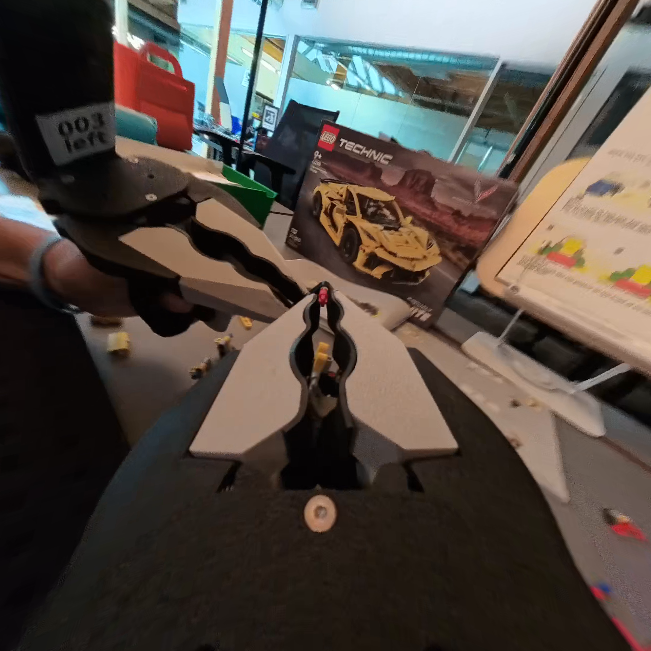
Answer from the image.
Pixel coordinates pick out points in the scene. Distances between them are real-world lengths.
The estimated distance from pixel (480, 366) to pixel (100, 17) is 54cm.
From pixel (23, 199) to pixel (264, 162) it is 89cm.
In camera coordinates, pixel (480, 366) has a depth of 46cm.
From the look of it, pixel (264, 162) is 112cm from the camera.
The depth at pixel (25, 30) is 10cm.
From where the picture was taken, pixel (23, 199) is about 40cm away.
In camera coordinates, pixel (119, 31) has a depth of 423cm.
